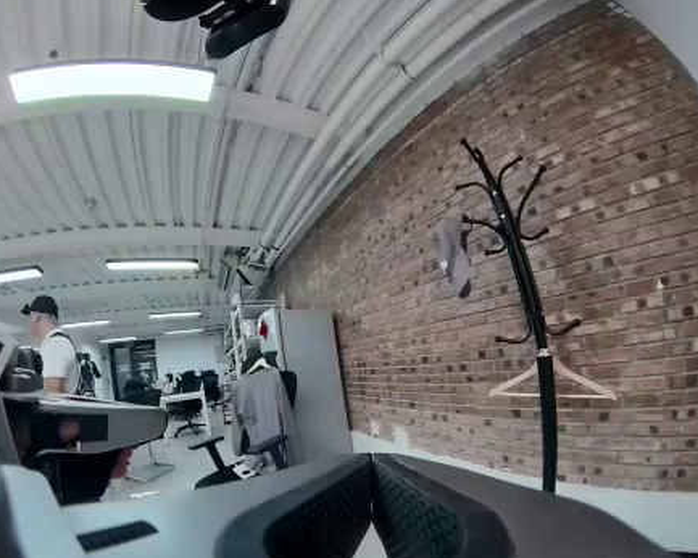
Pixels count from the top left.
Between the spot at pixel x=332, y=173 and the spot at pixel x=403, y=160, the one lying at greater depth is the spot at pixel x=332, y=173.
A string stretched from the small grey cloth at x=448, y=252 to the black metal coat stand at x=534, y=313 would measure 0.35 m.
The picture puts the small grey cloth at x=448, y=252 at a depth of 0.79 m.
